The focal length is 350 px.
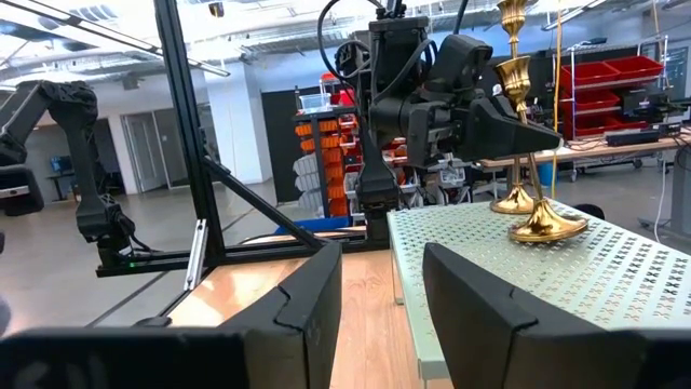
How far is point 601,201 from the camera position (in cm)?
355.5

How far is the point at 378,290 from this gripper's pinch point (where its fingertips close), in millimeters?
478

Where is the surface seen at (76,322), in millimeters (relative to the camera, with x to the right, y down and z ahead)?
(-1893, 877, 2422)

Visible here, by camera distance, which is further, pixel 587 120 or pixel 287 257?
pixel 587 120

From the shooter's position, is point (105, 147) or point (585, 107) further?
point (105, 147)

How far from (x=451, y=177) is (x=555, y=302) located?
7.277ft

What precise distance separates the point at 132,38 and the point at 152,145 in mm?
1388

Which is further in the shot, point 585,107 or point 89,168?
point 585,107

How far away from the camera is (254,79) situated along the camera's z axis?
501.4cm

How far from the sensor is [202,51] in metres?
4.867

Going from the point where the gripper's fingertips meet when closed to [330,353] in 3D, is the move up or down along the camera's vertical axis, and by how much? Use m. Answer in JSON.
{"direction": "down", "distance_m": 0.020}

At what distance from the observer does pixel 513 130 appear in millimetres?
318

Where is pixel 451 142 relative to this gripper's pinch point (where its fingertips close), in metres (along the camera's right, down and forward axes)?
(0.092, -0.072, 0.232)

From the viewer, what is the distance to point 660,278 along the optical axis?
0.236 meters

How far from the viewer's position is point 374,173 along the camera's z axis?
27.42 inches

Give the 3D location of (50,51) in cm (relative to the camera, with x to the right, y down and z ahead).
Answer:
(-370.6, -182.0, 433.3)

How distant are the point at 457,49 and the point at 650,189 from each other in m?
4.657

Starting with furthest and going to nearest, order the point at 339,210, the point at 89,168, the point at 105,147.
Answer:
the point at 105,147
the point at 339,210
the point at 89,168

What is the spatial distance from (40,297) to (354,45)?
3.655 meters

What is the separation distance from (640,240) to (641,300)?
11.4cm

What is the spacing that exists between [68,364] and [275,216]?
71.4 centimetres

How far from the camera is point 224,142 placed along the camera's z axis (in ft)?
16.896

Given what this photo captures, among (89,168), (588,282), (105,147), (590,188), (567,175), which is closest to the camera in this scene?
(588,282)

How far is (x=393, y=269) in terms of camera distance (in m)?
0.635

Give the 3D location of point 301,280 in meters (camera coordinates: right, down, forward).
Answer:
(-0.010, 0.019, 0.078)

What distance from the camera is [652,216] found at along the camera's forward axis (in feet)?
9.738

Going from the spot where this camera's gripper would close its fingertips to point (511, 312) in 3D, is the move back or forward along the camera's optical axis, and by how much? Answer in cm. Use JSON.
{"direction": "back", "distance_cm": 4.6}
